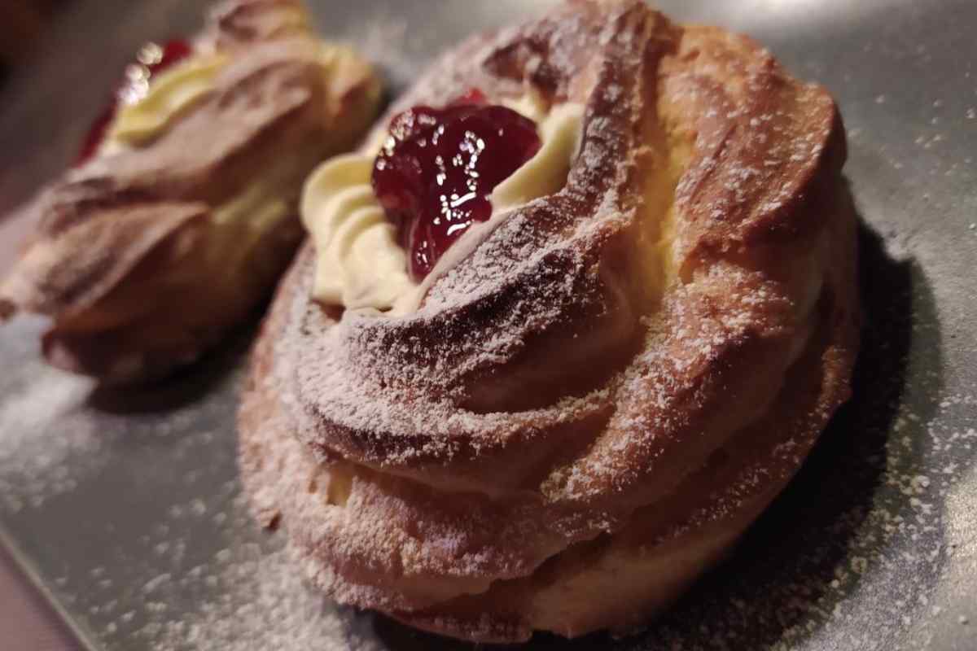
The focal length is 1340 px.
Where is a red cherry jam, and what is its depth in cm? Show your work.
Location: (448, 172)
Edge pixels: (400, 242), (498, 107)
Size in the image = sqrt((498 - 400)^2 + (242 - 107)^2) = 167 px
Real size ≈ 2.1 cm
Distance from the camera = focal length * real size / size in the image = 1340 * 2.1 / 167 = 16.9 cm
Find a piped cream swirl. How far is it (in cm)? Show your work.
Location: (372, 236)
Edge pixels: (316, 264), (580, 137)
Size in the image = sqrt((580 - 316)^2 + (264 - 137)^2) = 293 px
Real size ≈ 3.8 cm
Distance from the camera = focal length * real size / size in the image = 1340 * 3.8 / 293 = 17.4 cm
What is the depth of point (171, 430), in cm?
21.4
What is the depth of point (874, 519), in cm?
15.0
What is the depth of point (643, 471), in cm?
14.5
